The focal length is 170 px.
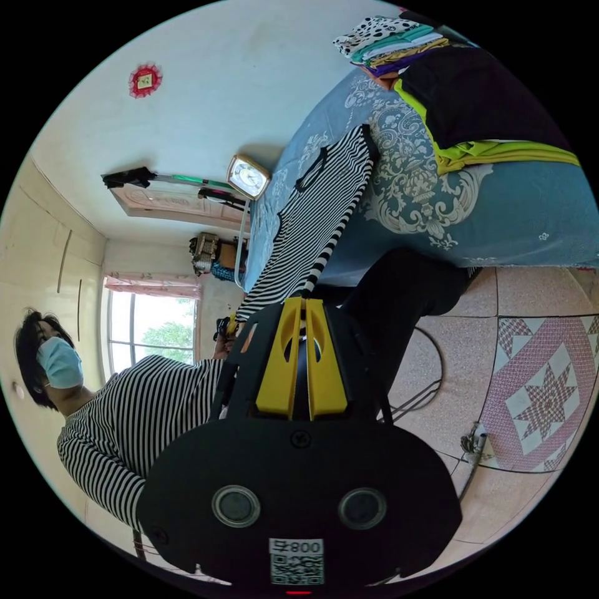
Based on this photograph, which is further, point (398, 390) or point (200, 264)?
point (200, 264)

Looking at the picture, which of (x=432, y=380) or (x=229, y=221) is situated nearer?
(x=432, y=380)

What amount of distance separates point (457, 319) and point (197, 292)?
181.52 inches

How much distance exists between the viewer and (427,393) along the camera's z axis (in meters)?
0.78

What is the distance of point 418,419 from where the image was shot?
0.80 meters

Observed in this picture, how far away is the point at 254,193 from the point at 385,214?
1845mm

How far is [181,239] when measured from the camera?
10.863 feet

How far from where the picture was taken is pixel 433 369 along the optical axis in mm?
788

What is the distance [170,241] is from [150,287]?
1.22m

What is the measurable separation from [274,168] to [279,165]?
0.473 feet

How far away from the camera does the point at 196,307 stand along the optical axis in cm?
392.2

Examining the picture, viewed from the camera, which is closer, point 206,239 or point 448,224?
point 448,224

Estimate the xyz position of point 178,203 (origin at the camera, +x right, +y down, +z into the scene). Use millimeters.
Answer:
(-1937, -1588, 2075)

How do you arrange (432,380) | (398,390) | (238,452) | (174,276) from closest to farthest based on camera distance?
(238,452), (432,380), (398,390), (174,276)

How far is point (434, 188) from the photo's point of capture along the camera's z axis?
0.848 ft

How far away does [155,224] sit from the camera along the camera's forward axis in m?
2.50

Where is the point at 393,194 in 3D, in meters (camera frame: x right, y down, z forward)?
(0.233, -0.277, 0.358)

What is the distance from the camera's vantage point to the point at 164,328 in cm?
366.3

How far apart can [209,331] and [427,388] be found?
450.4cm

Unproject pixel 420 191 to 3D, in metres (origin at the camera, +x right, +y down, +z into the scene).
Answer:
(0.266, -0.251, 0.290)

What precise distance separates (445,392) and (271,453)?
1138 mm

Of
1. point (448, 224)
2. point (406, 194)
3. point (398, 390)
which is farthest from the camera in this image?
point (398, 390)

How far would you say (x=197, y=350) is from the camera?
398.4cm
